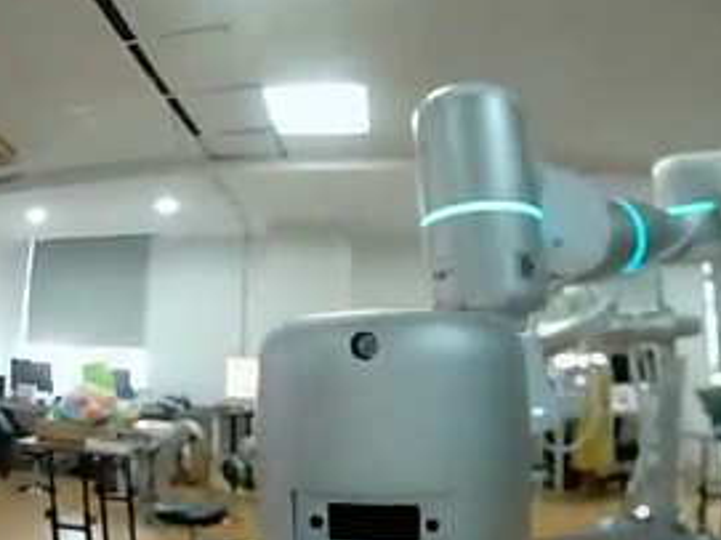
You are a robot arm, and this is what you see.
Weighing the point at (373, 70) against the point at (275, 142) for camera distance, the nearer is the point at (373, 70).
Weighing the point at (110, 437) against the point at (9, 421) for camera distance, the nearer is the point at (110, 437).
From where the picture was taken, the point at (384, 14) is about 248 cm away.
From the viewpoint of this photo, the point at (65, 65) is 268 cm away.
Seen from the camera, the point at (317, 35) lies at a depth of 266 cm.
